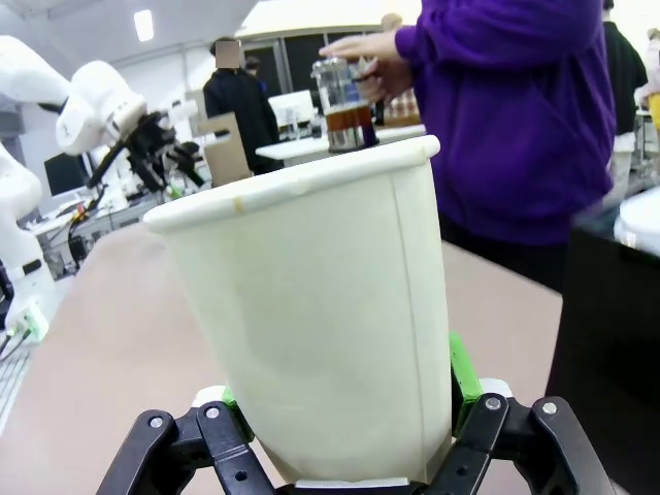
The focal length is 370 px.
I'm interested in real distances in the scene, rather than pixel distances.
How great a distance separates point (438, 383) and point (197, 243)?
0.222ft

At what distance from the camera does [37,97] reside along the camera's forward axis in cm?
59.3

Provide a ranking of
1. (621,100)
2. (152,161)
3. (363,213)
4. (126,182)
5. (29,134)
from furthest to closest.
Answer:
(29,134) → (126,182) → (621,100) → (152,161) → (363,213)

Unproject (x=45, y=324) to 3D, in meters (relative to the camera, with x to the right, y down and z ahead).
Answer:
(-0.684, 0.164, 0.710)

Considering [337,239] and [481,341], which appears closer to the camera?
[337,239]

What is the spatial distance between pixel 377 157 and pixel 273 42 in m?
7.072

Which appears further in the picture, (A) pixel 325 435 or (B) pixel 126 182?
(B) pixel 126 182

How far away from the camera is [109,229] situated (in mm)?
2040

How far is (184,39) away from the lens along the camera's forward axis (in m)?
5.119

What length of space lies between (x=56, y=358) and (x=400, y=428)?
488 millimetres

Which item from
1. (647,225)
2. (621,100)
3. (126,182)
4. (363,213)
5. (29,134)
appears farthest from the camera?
(29,134)

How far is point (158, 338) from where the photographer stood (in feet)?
1.321

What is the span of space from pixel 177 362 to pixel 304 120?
5.382 meters

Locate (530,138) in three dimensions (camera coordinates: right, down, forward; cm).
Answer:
(25.4, -14.9, 41.3)

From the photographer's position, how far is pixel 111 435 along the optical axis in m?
0.262

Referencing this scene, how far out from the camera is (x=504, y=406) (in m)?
0.090

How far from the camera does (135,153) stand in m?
0.600

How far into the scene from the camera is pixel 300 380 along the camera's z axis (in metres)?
0.081

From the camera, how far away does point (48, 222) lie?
203.9 centimetres

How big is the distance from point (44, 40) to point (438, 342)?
4.597 meters

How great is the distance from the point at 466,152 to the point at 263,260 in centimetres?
48.9

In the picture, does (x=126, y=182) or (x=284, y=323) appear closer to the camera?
(x=284, y=323)

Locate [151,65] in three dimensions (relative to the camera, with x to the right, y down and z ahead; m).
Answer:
(-3.025, -3.228, 5.283)
